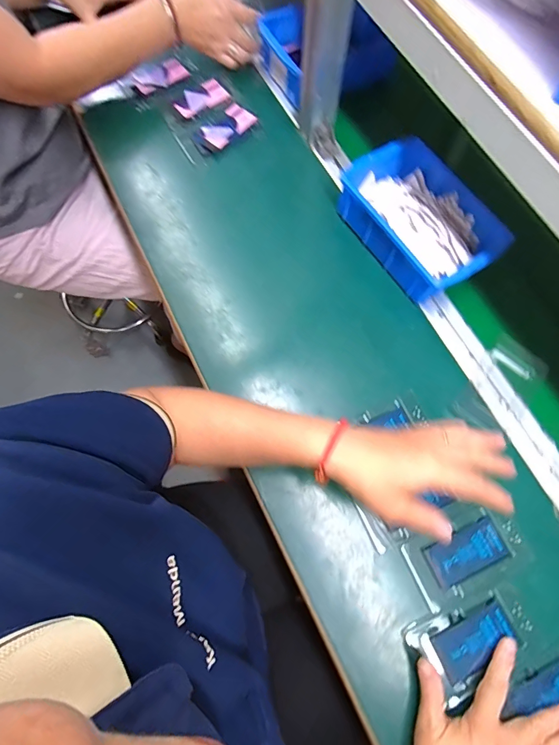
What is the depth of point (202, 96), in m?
0.603
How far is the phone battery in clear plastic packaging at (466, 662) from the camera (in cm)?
38.9
